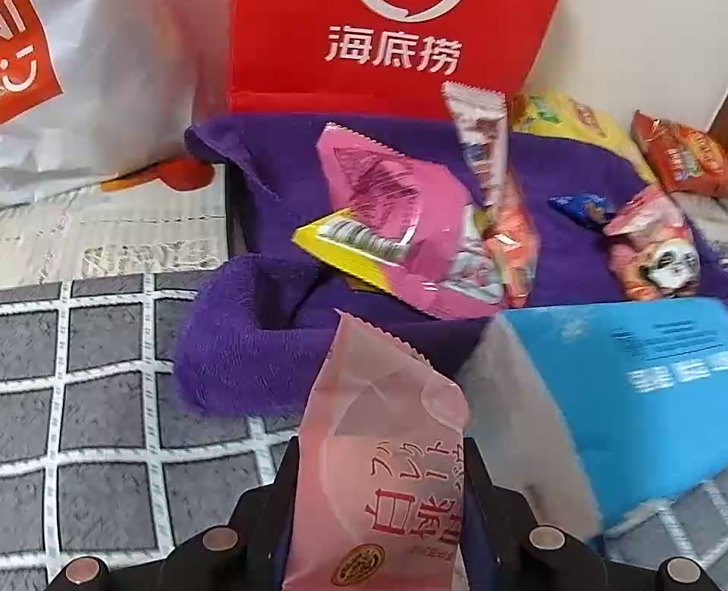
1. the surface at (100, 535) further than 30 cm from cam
no
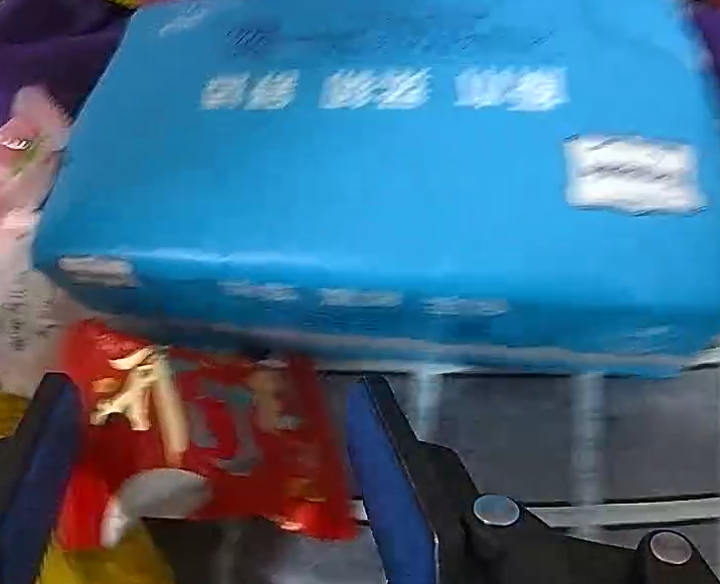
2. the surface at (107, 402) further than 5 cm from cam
yes
